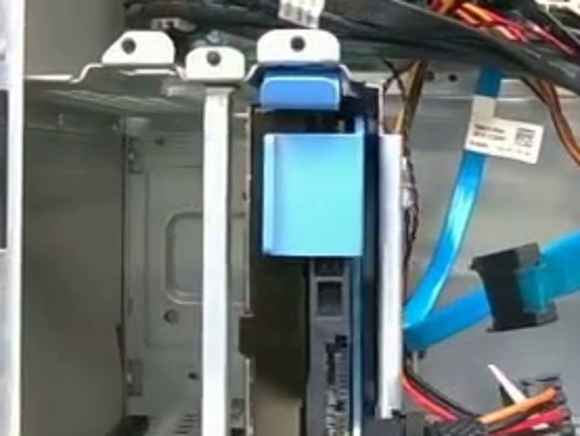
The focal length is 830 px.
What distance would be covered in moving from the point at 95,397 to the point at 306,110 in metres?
0.155

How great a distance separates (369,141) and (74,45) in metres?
0.113

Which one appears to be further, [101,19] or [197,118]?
[197,118]

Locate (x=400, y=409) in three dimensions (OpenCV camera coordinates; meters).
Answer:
(0.025, 0.043, 0.190)

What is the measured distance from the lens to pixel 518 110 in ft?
0.930

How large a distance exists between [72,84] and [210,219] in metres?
0.044

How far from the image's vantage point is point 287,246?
0.586ft

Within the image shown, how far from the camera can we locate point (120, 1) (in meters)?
0.307

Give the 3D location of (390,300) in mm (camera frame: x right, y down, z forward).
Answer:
(23, 18, 188)

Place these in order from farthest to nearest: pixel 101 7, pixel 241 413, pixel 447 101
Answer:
pixel 447 101
pixel 101 7
pixel 241 413

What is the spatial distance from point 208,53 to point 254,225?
3.8 cm

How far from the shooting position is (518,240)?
32.9 centimetres

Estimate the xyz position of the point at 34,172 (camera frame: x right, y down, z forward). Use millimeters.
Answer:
(-73, -13, 245)

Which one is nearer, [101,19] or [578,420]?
[101,19]

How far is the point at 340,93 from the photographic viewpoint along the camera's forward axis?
17.6cm

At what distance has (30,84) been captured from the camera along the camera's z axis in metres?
0.183

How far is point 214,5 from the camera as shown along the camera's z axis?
10.31 inches

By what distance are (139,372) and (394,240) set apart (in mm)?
185

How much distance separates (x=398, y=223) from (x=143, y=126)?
173 millimetres

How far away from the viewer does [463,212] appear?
271mm

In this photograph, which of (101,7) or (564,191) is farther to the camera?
(564,191)

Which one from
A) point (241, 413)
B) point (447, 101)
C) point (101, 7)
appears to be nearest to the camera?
point (241, 413)

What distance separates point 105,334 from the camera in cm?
31.1
